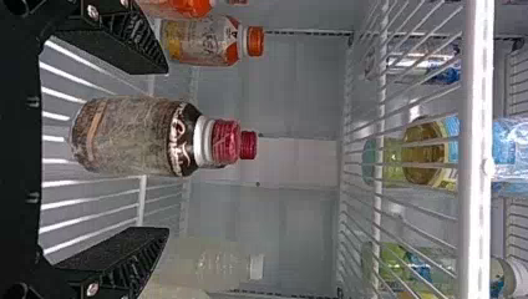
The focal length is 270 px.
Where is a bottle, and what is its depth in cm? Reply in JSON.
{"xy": [143, 135], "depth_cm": 20.7}
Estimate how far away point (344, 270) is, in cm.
44.2
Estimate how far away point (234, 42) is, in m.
0.348
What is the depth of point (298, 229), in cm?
49.5
